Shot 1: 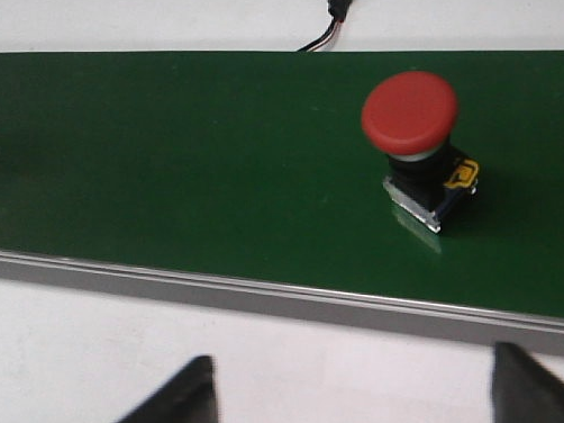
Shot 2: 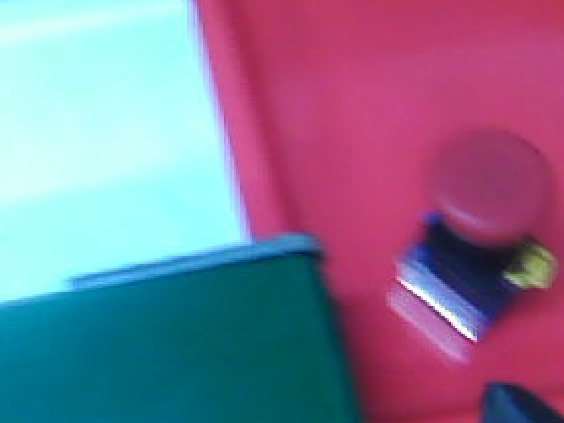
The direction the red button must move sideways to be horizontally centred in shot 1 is left.
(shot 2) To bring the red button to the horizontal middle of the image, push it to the left.
